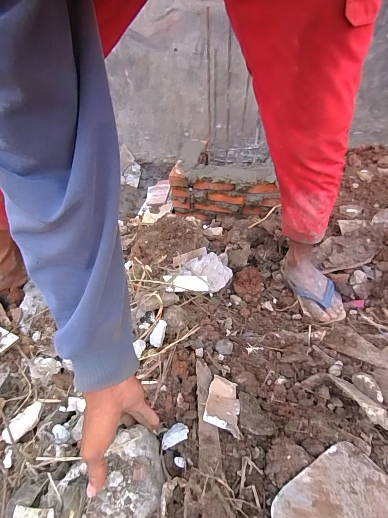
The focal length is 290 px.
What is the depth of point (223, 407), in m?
0.438
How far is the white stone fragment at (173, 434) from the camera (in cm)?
41.7
